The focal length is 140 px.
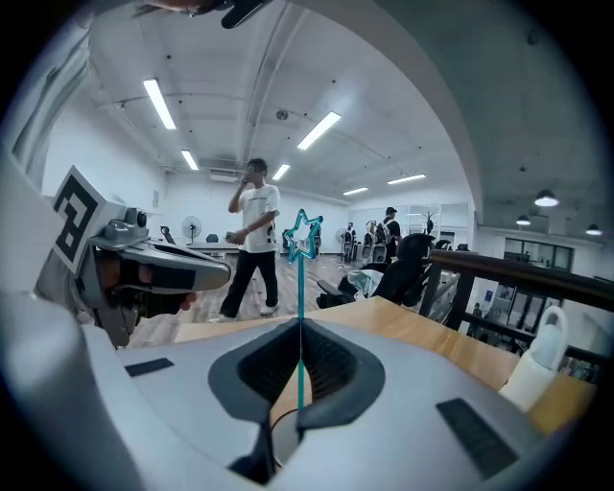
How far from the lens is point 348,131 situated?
2934 mm

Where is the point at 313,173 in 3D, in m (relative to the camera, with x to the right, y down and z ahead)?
(0.359, -2.954, 5.409)

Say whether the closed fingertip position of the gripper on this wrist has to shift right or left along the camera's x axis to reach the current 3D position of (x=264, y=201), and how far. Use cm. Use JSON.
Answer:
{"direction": "left", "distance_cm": 40.6}

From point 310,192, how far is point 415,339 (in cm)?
603.3

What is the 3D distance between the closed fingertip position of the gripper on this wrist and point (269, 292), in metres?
1.75

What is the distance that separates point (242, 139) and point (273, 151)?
121.1 cm

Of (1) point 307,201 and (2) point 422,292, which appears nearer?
(2) point 422,292

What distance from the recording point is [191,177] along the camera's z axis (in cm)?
413.1

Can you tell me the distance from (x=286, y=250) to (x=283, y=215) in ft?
4.70

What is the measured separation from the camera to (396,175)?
15.196ft

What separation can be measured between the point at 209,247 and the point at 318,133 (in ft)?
8.48

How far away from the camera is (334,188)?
238.35 inches

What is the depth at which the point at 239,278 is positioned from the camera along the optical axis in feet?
5.08

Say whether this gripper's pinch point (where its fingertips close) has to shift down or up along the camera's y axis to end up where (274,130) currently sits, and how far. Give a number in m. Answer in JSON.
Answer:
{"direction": "up", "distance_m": 2.946}

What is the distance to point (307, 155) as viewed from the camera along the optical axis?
13.867ft

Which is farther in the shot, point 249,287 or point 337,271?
point 337,271

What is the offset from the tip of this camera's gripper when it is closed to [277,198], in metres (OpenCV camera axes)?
(-0.267, -0.556, 1.328)

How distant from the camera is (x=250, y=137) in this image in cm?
302.3

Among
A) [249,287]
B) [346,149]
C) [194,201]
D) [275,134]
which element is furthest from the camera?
[194,201]

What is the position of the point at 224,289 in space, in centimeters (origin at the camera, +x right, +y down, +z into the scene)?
(-139.8, 74.0, 228.2)

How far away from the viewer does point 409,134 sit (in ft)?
8.33

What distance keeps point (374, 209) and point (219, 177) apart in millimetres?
5911

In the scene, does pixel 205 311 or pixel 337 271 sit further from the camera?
pixel 337 271

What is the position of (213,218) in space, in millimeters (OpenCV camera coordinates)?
(-3253, -1028, 4643)

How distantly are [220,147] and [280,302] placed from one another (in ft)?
14.28

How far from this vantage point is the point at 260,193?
4.684 ft

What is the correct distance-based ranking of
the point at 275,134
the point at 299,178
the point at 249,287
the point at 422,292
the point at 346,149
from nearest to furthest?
the point at 422,292
the point at 249,287
the point at 275,134
the point at 346,149
the point at 299,178
